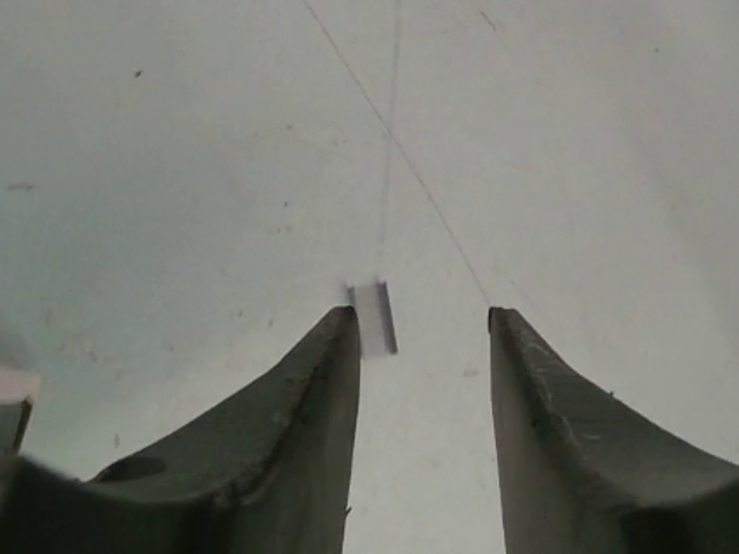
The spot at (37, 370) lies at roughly 24 cm from the camera.
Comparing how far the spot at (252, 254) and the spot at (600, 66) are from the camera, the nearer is the spot at (252, 254).
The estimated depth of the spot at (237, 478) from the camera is 7 cm.
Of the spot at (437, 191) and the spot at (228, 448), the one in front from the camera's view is the spot at (228, 448).
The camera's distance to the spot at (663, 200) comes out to 32 cm.
